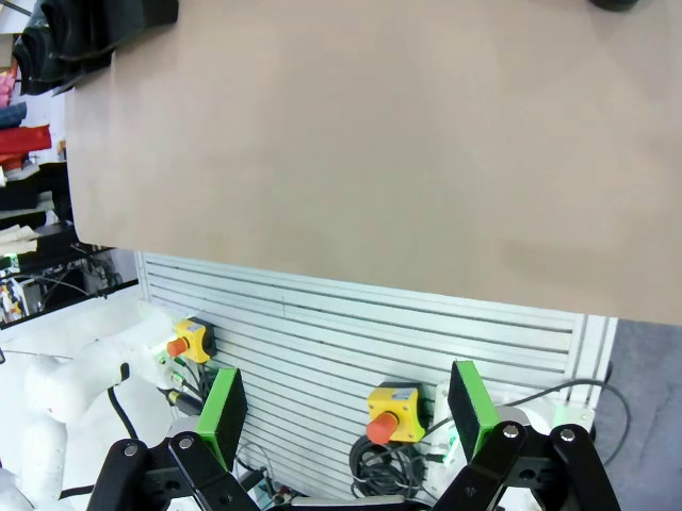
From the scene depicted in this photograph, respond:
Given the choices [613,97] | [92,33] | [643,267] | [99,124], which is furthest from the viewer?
[99,124]

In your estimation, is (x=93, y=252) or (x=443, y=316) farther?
(x=93, y=252)

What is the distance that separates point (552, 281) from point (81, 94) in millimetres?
961

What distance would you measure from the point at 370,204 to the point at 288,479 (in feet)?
2.49

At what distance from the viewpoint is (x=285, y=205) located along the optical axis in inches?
17.71

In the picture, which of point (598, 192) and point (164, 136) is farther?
point (164, 136)

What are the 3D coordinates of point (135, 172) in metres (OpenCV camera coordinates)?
(-0.364, -0.162, 0.611)

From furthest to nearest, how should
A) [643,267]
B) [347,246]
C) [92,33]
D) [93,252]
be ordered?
[93,252]
[92,33]
[347,246]
[643,267]

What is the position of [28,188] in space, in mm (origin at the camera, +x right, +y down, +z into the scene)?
(-1532, -369, 1432)

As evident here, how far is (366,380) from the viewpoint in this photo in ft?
2.07

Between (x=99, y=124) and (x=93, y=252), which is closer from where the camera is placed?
(x=99, y=124)

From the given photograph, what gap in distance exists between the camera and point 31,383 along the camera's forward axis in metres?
0.59

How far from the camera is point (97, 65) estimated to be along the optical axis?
0.57 m

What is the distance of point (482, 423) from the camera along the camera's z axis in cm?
10.3

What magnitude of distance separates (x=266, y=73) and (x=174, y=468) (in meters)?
0.43

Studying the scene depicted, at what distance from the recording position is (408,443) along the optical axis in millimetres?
587

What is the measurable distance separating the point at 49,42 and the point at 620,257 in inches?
34.99

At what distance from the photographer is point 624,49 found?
22.2 centimetres

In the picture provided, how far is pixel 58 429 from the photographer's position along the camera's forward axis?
602 mm

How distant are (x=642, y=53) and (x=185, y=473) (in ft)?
1.28

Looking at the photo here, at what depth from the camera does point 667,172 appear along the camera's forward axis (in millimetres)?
231

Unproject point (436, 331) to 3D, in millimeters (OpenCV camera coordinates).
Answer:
(138, 97, 538)

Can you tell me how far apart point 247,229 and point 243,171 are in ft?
0.25
